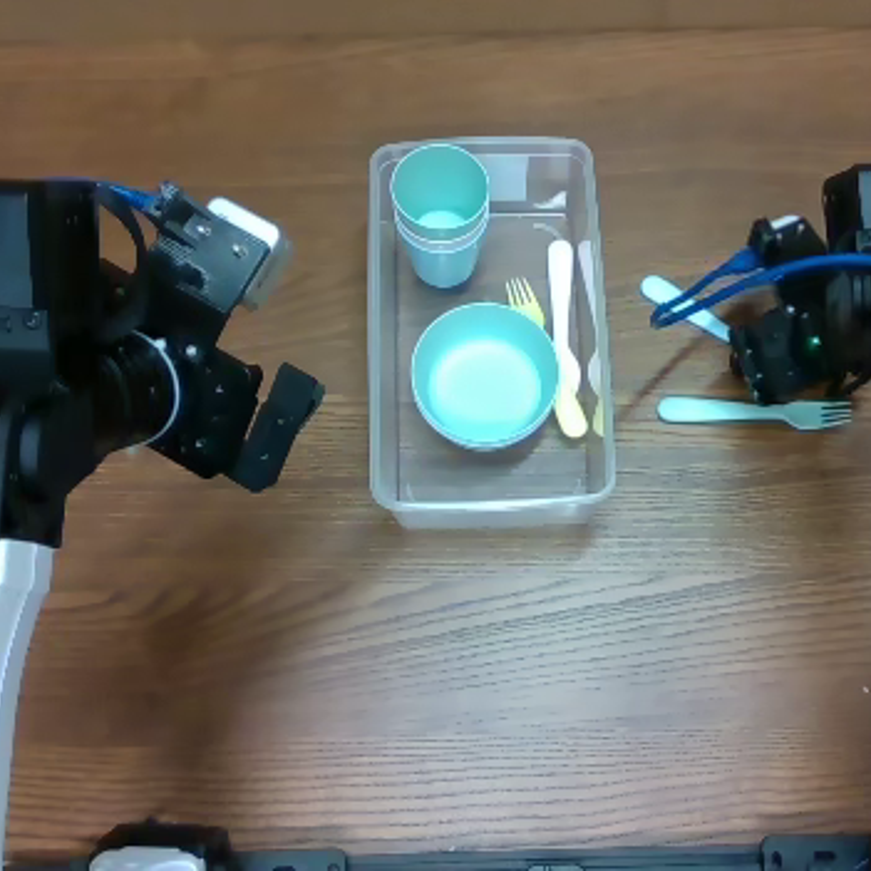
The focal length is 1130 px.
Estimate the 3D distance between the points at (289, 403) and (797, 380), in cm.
43.5
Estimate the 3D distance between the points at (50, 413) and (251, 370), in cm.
14.7
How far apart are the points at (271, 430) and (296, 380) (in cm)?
2.9
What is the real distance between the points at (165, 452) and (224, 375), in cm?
5.6
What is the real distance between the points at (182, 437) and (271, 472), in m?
0.048
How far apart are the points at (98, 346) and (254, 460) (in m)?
0.101
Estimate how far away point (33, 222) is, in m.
0.447
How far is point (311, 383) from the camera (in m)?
0.575
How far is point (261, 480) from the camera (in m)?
0.587
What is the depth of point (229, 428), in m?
0.564
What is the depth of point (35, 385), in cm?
41.7
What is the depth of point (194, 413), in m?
0.569
